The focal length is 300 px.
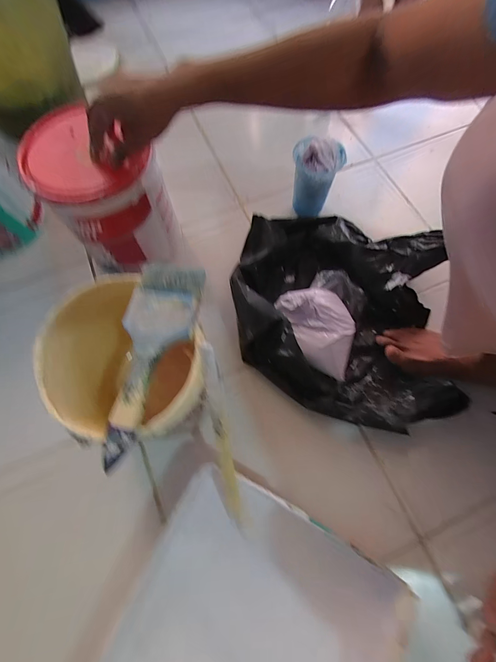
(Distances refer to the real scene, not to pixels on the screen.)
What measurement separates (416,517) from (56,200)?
2.125ft

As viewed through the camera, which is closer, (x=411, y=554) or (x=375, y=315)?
(x=411, y=554)

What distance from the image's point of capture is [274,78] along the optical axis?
1.018 ft

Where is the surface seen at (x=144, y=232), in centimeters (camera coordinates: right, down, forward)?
(-16.4, -15.5, 47.0)

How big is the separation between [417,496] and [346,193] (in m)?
0.566

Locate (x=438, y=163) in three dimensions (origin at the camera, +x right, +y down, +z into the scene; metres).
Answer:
(0.428, -0.377, 0.668)

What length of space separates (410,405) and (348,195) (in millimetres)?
438

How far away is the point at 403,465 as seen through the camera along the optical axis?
0.447 metres

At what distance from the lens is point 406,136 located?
0.675 metres

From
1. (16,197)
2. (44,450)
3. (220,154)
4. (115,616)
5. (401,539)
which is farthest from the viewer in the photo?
(220,154)

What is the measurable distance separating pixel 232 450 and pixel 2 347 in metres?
0.487

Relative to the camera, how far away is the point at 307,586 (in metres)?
0.376

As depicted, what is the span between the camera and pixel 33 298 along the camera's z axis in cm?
59.1

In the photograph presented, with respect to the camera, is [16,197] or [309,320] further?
[16,197]

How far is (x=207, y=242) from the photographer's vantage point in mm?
609

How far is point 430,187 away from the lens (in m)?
0.655

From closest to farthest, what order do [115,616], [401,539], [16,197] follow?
[115,616] → [401,539] → [16,197]

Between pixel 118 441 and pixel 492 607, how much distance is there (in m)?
0.465

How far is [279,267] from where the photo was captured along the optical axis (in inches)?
21.97

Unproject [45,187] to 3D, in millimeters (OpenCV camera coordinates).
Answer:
(-256, -181, 375)

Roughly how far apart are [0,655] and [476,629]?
586 millimetres

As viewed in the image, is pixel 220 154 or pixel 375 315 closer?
pixel 375 315

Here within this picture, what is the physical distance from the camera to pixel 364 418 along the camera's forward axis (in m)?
0.440
